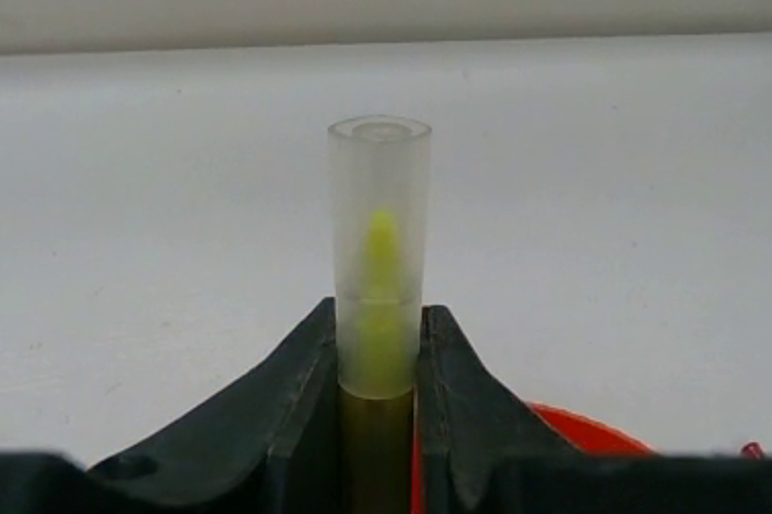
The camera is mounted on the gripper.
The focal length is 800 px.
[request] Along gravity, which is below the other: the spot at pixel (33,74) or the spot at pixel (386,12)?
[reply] the spot at pixel (33,74)
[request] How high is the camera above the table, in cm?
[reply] 29.0 cm
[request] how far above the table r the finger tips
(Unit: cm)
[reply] 17.6 cm
